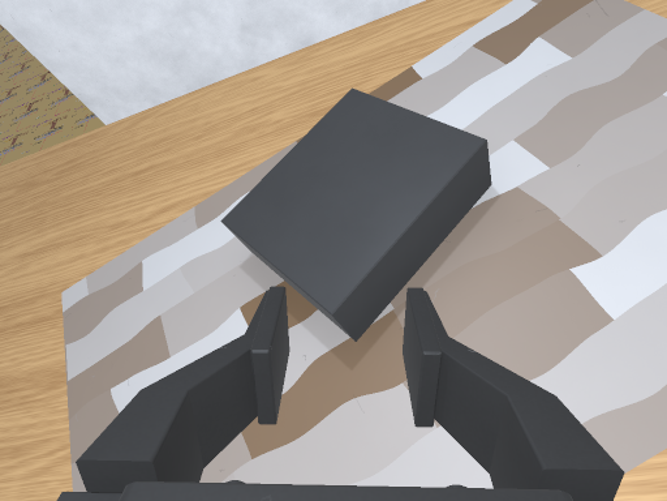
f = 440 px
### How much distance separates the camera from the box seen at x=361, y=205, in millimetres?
269

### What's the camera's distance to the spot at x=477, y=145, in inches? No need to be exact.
10

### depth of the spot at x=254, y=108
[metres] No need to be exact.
0.44

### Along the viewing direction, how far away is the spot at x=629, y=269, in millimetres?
240

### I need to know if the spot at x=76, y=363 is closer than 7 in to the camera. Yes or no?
No.

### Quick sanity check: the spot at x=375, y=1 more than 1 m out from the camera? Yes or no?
No.

